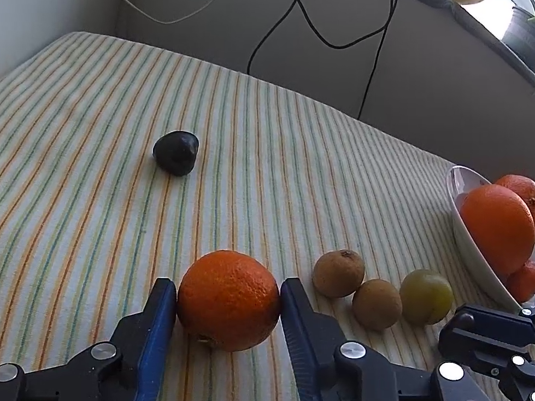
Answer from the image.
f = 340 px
The span of the loose orange at (228, 300) from edge to edge is 3.6 cm.
In camera coordinates, the loose orange at (228, 300) has a depth of 10.5 cm.
